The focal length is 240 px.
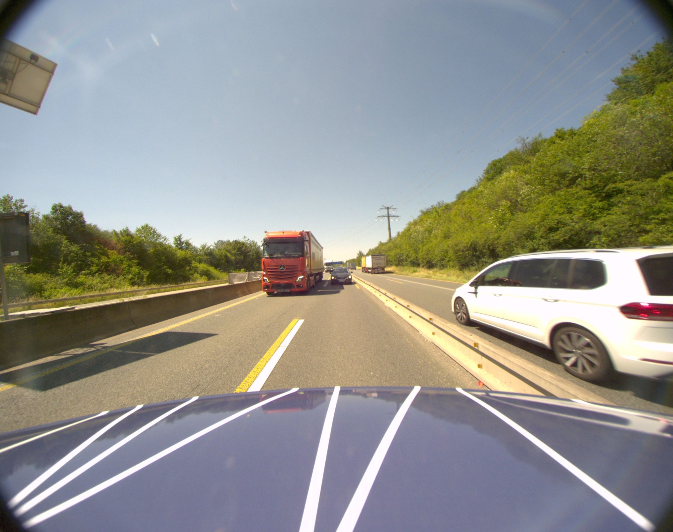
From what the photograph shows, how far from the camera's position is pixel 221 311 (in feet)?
32.1

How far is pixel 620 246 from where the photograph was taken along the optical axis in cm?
1127

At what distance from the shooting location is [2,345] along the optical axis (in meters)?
4.23

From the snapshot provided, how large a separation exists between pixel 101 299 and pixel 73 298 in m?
2.54

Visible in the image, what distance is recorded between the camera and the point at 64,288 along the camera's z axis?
24255mm

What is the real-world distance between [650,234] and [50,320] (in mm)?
21028

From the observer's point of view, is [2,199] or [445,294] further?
[2,199]

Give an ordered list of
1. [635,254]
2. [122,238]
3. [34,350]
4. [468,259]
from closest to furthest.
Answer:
[34,350]
[635,254]
[468,259]
[122,238]

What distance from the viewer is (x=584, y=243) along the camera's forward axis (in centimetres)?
1242

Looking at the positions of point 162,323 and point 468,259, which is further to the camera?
point 468,259

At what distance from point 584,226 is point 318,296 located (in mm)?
14339

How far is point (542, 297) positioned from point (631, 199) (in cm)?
1324

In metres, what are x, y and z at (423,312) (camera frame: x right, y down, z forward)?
(2.94, 1.50, 8.13)

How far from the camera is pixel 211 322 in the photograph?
25.6 ft

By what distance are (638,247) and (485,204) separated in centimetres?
1220

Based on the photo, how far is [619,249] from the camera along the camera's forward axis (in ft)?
37.3

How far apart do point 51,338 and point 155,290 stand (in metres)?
31.4

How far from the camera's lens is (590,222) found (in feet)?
41.6

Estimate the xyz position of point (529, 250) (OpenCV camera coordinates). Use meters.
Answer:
(12.27, -1.16, 15.11)

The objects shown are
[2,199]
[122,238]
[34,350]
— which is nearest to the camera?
[34,350]

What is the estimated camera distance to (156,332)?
22.0 ft

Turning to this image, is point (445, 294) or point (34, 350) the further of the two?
point (445, 294)

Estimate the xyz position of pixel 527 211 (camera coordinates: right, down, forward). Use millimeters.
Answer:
(14617, -4393, 18203)
